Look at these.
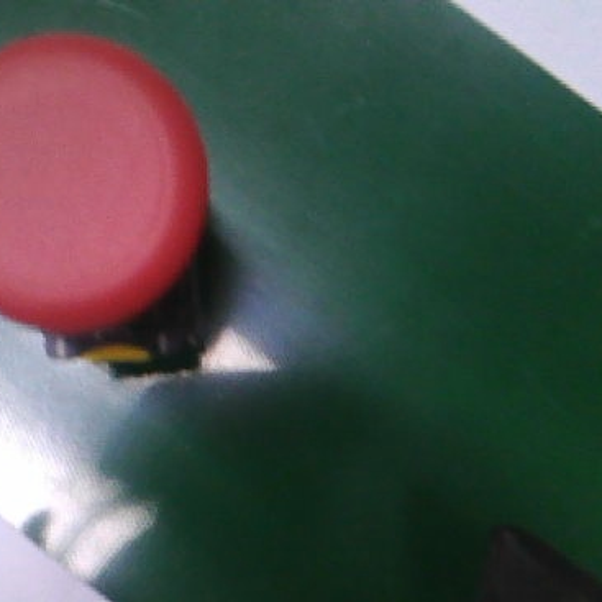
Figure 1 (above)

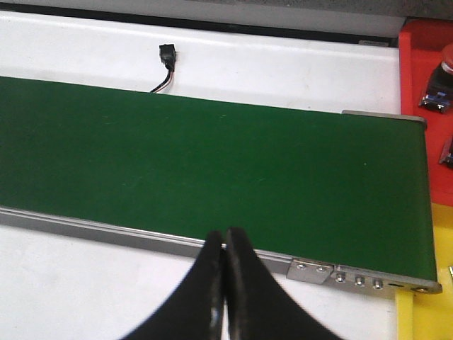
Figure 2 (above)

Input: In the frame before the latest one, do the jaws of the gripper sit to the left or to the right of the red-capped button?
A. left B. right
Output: B. right
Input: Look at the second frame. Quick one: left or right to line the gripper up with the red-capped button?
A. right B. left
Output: A. right
